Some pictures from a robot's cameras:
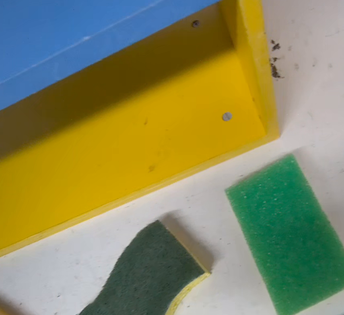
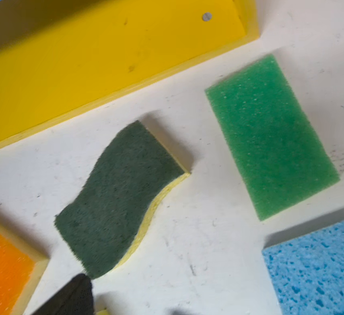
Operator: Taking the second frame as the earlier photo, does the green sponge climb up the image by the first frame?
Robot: No.
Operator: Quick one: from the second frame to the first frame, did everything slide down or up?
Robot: Down.
